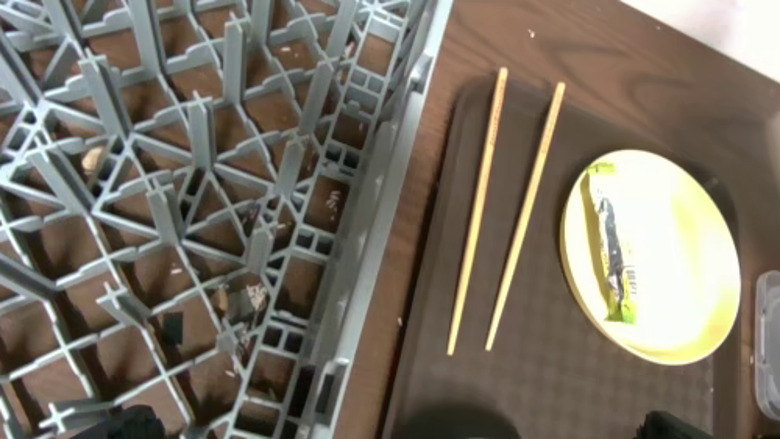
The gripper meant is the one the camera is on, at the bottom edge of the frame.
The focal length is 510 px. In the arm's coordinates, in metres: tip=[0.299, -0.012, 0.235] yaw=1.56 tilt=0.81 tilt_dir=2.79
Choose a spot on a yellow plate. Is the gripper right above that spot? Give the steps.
Yellow plate: pixel (685, 258)
Going straight down, the gripper lands at: (266, 418)
Gap right in the picture ≈ 0.354 m
Gap up in the picture ≈ 0.139 m
Picture right, in the arm's axes = (cos(yaw), sin(yaw)) = (cos(1.56), sin(1.56)) = (0.011, 1.000)
Picture up, in the arm's axes = (-sin(yaw), cos(yaw)) = (-1.000, 0.011)
Move = gap right * picture right + gap up * picture up = 0.354 * (0.011, 1.000) + 0.139 * (-1.000, 0.011) = (-0.135, 0.356) m
New position = tip + move = (0.299, -0.012) + (-0.135, 0.356) = (0.164, 0.344) m
Length of the move = sqrt((-0.135)^2 + 0.356^2) = 0.381 m
Lined up (within 0.02 m)? 0.381 >= 0.02, so no
